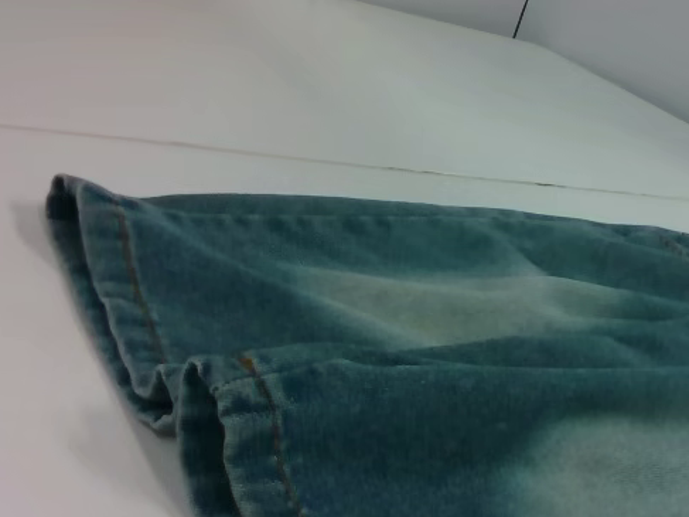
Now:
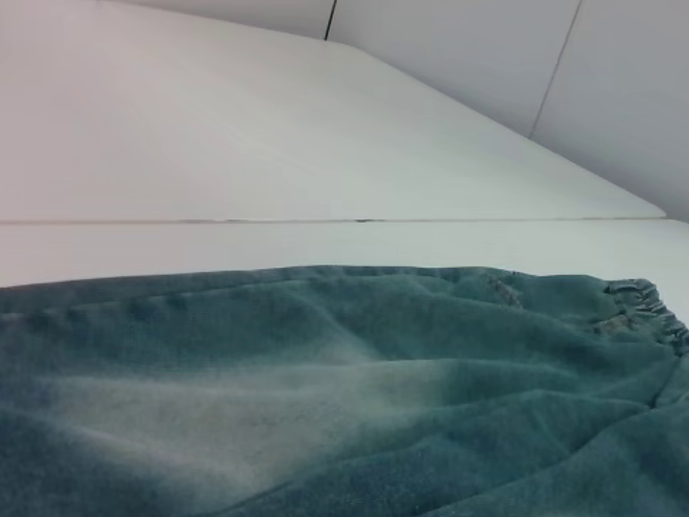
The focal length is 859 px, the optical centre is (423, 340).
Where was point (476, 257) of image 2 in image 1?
[648, 223]
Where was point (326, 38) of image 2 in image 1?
[514, 37]
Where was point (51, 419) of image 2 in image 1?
[296, 289]
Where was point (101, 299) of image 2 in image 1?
[326, 213]
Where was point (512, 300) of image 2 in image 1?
[682, 255]
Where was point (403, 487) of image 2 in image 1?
[580, 361]
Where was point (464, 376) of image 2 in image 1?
[635, 302]
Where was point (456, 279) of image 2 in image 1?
[627, 234]
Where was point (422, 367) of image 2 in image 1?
[596, 290]
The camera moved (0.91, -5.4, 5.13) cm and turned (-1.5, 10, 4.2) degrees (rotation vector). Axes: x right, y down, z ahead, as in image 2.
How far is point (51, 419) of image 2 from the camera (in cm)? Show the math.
Same point in image 1: (296, 289)
Lens distortion: small
With the camera's turn undone = (296, 289) rotated by (1.5, -10, -4.2) degrees = (132, 279)
Shift in y = 279 - 419 = -140 px
Pixels from centre = 279 - 340 = -61 px
Depth = (focal length * move down - pixels from centre * move ahead) / shift = (859 * (-5.4) - (-61) * 5.13) / (-140) = (-4638.6 - (-312.93)) / (-140) = -4325.67 / (-140) = 30.9 cm
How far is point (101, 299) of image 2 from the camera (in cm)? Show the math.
Same point in image 1: (326, 213)
Lens distortion: small
With the camera's turn undone = (326, 213) rotated by (1.5, -10, -4.2) degrees = (158, 198)
Shift in y = 198 - 299 = -101 px
Pixels from centre = 198 - 340 = -142 px
Depth = (focal length * move down - pixels from centre * move ahead) / shift = (859 * (-5.4) - (-142) * 5.13) / (-101) = (-4638.6 - (-728.46)) / (-101) = -3910.14 / (-101) = 38.7 cm
